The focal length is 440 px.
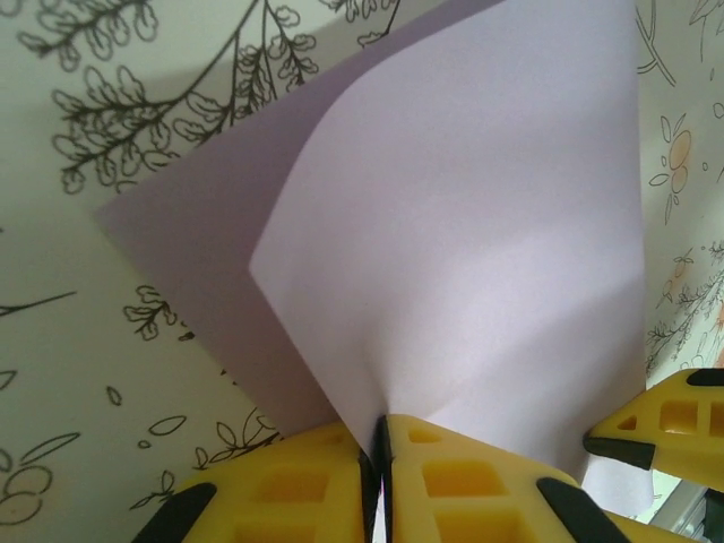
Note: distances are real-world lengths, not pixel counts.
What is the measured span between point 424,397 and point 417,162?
0.166 ft

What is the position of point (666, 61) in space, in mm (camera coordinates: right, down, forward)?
(81, -57, 117)

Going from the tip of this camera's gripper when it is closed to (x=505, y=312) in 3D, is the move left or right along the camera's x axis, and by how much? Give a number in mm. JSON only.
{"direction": "right", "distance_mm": 32}

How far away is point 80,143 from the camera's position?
0.052 metres

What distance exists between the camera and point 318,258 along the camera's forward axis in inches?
2.90

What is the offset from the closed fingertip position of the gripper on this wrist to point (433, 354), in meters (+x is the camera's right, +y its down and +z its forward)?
(0.013, -0.017, 0.001)

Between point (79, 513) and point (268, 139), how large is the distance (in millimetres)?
61

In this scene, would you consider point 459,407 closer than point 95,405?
No

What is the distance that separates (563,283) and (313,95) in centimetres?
8.4

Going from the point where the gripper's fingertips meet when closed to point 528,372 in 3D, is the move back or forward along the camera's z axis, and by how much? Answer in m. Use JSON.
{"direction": "forward", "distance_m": 0.025}

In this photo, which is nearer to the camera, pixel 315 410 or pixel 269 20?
pixel 269 20

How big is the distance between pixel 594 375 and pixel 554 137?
8.2cm

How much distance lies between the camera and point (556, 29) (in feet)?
0.292

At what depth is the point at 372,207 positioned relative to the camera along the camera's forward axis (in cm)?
7.7

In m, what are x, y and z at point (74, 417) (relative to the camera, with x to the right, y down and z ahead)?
(-0.040, 0.020, 0.060)

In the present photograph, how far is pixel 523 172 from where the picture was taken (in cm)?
9.5

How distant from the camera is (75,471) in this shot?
6.2 cm

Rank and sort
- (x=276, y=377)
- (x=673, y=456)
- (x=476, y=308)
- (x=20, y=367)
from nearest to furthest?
1. (x=20, y=367)
2. (x=276, y=377)
3. (x=476, y=308)
4. (x=673, y=456)

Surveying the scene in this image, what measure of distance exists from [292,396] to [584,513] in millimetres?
48

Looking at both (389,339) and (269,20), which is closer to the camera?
(269,20)

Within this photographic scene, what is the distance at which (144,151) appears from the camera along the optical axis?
56 millimetres

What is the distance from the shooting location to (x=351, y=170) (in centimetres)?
7.2

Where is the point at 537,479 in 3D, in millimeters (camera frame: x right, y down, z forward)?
(25, 30, 63)

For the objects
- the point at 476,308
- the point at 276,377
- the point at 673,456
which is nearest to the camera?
the point at 276,377

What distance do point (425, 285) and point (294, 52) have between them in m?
0.048

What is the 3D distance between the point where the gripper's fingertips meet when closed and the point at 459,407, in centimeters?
2.4

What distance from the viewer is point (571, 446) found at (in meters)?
0.146
